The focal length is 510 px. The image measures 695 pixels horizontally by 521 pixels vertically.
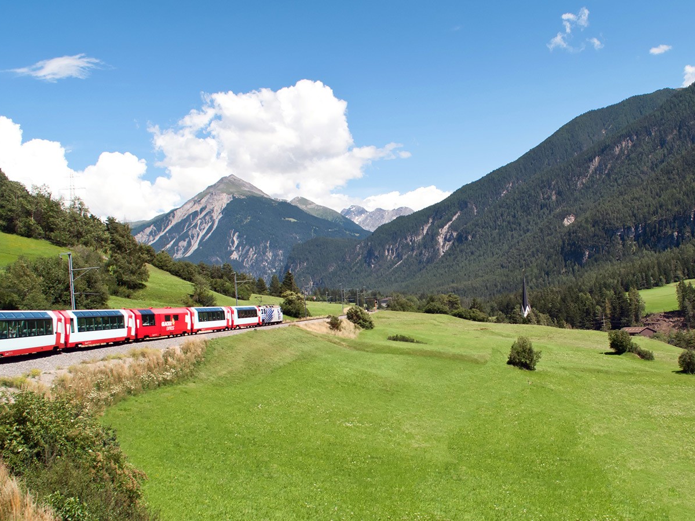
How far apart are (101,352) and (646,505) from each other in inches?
1405

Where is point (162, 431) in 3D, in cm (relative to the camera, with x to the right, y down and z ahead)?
(-884, 818, 2412)

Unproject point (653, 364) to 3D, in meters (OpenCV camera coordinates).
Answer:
(42.67, 14.56, 72.35)

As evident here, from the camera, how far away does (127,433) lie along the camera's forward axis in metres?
23.3

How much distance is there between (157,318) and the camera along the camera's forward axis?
53.6 meters

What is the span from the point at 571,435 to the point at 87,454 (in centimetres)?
2923

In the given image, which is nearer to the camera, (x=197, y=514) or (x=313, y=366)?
(x=197, y=514)

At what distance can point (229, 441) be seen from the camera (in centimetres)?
2471

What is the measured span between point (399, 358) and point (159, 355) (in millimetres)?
31276

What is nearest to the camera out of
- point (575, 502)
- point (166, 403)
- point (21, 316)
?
point (575, 502)

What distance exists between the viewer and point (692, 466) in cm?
3003

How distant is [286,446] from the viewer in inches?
1010

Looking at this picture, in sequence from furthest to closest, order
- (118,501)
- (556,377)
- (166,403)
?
(556,377), (166,403), (118,501)

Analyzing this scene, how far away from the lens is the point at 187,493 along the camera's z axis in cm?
1920

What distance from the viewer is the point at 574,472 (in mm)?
27022

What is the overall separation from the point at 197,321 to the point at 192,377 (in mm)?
29746

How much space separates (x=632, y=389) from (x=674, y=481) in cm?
2777

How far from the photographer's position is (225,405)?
29712 mm

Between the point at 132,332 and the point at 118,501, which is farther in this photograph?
the point at 132,332

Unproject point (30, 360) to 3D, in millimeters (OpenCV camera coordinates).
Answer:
(-21698, 6869, 34421)

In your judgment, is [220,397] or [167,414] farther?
[220,397]

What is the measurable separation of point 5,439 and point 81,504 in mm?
4097

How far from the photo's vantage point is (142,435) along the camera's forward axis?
23385 millimetres
